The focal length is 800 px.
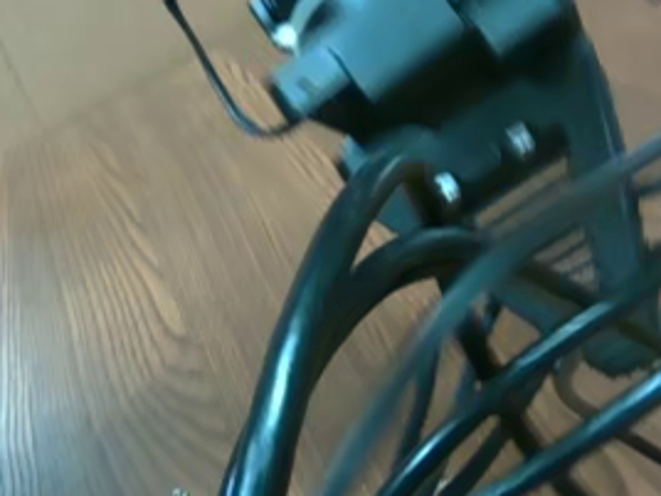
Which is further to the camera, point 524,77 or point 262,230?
point 262,230

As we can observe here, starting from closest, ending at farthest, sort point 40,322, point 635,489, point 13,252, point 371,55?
1. point 371,55
2. point 635,489
3. point 40,322
4. point 13,252

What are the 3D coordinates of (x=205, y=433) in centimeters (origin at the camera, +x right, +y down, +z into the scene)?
(-7.4, 11.0, 46.8)

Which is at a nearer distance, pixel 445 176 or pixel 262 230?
pixel 445 176

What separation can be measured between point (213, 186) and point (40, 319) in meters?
0.185

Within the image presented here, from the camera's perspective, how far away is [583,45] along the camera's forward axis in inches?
7.52

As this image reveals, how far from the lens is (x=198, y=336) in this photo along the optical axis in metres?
0.536

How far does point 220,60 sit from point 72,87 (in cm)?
17.2

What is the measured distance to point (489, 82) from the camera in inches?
7.63

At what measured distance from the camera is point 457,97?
0.638ft

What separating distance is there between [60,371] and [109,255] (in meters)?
0.130

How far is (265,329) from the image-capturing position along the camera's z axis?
0.523 meters

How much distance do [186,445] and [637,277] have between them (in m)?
0.326

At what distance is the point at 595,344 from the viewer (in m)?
0.203

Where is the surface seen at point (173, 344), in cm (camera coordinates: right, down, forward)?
(-10.8, 6.6, 53.9)

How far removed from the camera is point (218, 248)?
0.610 meters

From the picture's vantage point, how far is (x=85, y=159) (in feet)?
2.646

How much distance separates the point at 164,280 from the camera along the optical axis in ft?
1.966

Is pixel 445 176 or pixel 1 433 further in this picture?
pixel 1 433

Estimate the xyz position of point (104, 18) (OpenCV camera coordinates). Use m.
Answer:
(-0.252, -0.255, 0.872)

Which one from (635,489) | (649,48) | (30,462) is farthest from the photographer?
(649,48)

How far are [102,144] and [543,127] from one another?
692 millimetres

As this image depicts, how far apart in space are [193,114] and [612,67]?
1.283ft
